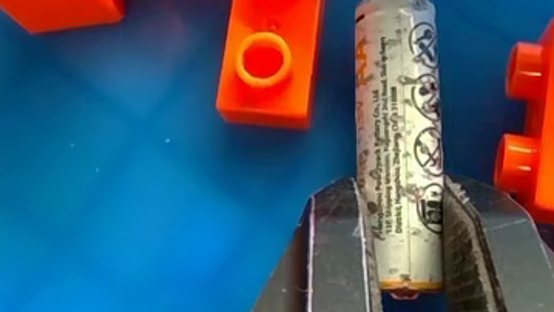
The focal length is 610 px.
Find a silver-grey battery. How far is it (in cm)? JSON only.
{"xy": [401, 141], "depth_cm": 9.6}
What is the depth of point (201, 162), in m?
0.117
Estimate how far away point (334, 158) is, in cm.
11.6
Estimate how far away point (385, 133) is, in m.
0.097
